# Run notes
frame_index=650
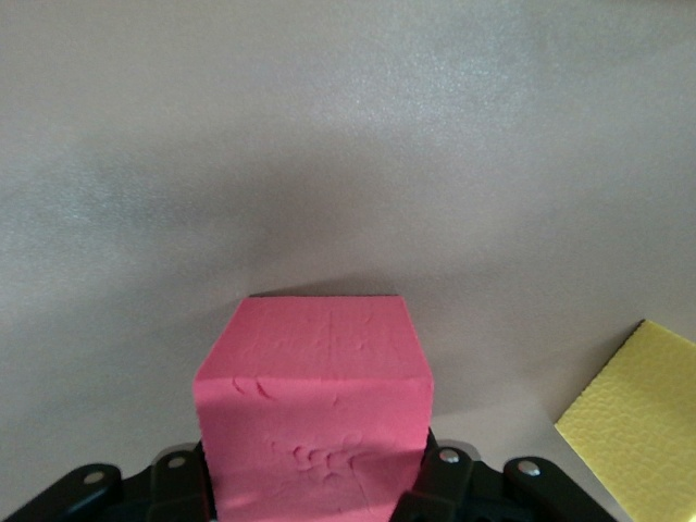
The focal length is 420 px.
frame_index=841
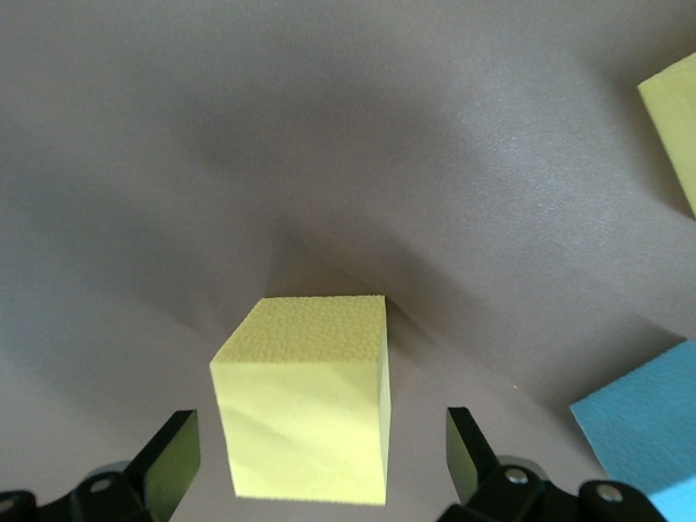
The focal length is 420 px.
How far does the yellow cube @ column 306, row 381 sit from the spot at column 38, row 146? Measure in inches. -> 6.8
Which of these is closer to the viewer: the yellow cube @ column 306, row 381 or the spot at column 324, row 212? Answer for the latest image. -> yellow cube @ column 306, row 381
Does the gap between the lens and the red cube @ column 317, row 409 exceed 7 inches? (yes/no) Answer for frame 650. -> No.
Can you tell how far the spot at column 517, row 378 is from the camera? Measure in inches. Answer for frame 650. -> 7.0
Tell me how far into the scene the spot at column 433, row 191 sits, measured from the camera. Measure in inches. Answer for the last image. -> 7.1
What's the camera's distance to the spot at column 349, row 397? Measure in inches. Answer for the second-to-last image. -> 4.3
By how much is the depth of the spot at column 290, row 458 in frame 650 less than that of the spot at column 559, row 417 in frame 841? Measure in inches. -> 3.5
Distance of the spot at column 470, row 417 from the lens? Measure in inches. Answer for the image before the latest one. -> 7.2
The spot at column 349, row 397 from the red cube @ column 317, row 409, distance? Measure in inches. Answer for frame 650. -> 0.4
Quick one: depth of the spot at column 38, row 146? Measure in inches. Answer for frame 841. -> 7.9
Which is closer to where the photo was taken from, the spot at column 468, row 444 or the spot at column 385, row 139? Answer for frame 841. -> spot at column 468, row 444
